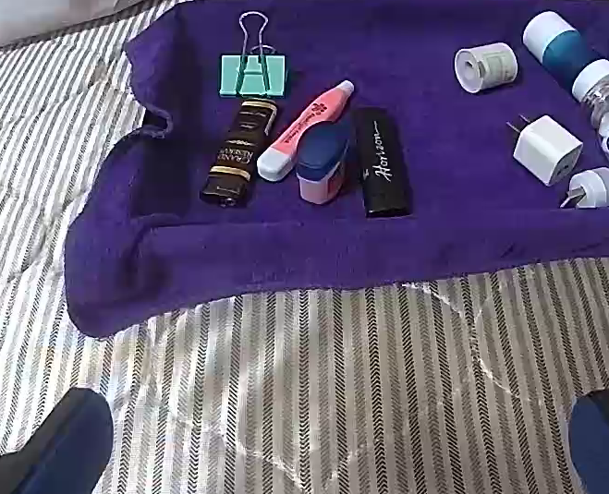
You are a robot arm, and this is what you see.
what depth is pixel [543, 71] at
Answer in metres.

Approximately 0.363 m.

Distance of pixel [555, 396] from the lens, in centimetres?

Approximately 23.6 cm.

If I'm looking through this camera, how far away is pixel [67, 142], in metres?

Approximately 0.347 m.

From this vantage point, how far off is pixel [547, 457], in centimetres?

Approximately 21.9 cm.

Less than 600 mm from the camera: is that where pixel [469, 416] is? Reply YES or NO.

YES.

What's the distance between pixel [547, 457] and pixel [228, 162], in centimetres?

Approximately 22.0 cm.

